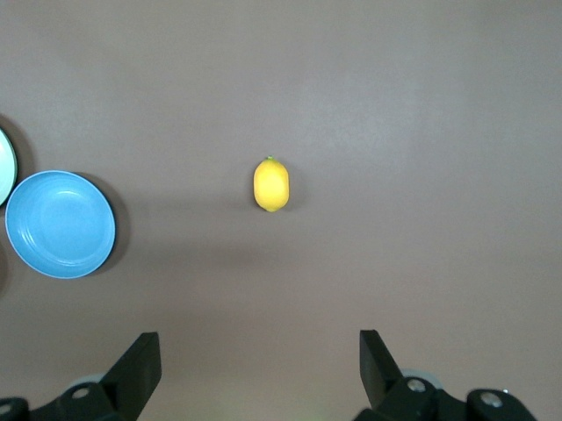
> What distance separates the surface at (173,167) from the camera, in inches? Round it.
Close to 24 in.
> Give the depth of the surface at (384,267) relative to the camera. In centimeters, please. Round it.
About 63 cm.
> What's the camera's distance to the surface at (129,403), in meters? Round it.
Somewhere near 0.12 m.
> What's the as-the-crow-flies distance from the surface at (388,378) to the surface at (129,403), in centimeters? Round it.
Looks like 9 cm.
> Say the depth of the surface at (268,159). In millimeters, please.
572 mm, roughly.
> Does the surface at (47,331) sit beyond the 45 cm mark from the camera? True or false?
true
